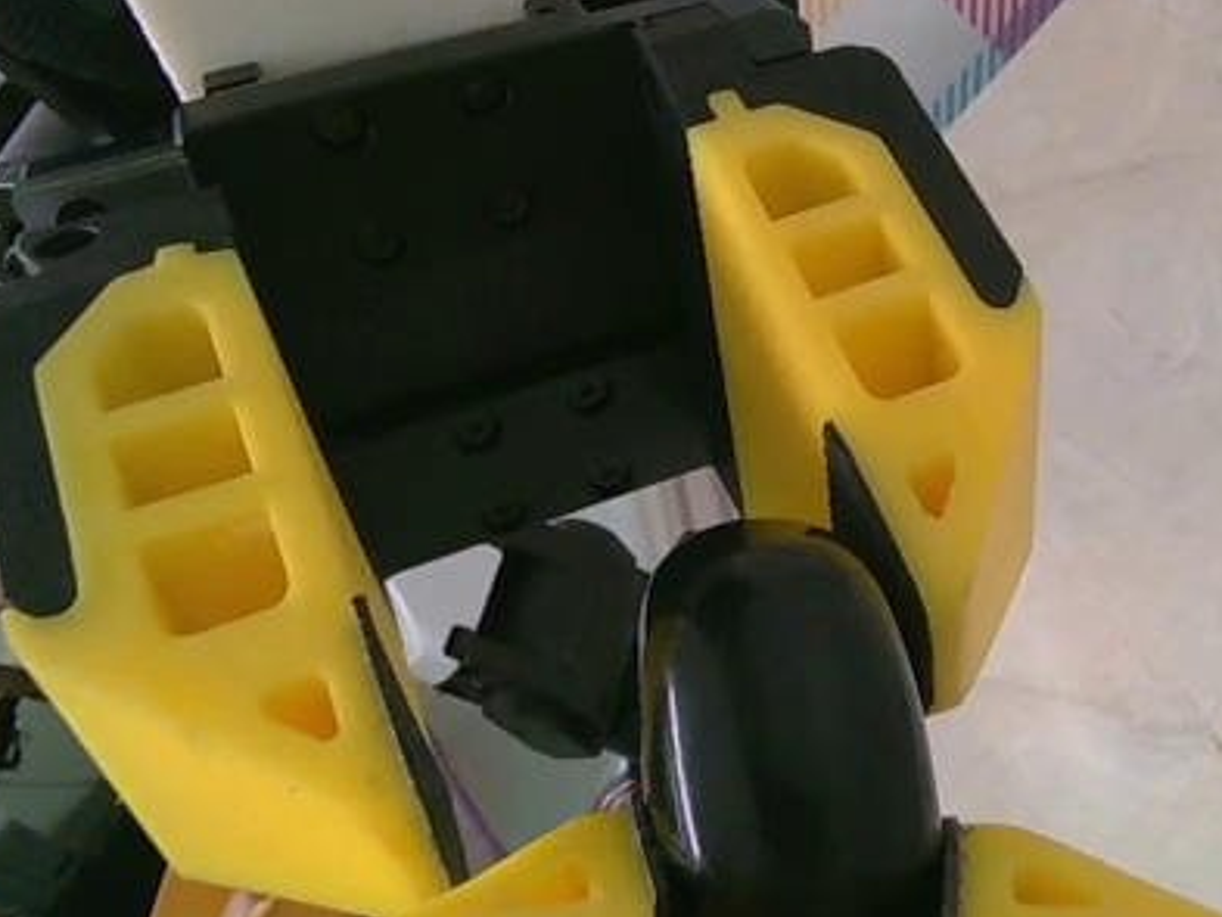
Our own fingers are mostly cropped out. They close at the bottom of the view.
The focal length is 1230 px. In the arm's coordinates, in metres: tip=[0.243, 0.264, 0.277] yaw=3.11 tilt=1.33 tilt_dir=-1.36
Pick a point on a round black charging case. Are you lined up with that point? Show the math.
Round black charging case: at (785, 837)
Spot straight below the gripper: (810, 897)
Offset right in the image ~ 0.011 m (as if seen from straight overhead; perspective puts the point's pixel left of the landing spot)
Offset up in the image ~ -0.004 m
Image right, in the arm's axes = (cos(yaw), sin(yaw)) = (cos(3.11), sin(3.11)) = (-1.000, 0.032)
Image up, in the arm's axes = (-sin(yaw), cos(yaw)) = (-0.032, -1.000)
Move = offset right * image right + offset up * image up = 0.011 * (-1.000, 0.032) + (-0.004) * (-0.032, -1.000) = (-0.011, 0.004) m
Goal = tip + move = (0.243, 0.264) + (-0.011, 0.004) = (0.232, 0.268) m
Length of the move = sqrt((-0.011)**2 + 0.004**2) = 0.012 m
Lined up (within 0.02 m)? 0.012 < 0.02, so yes
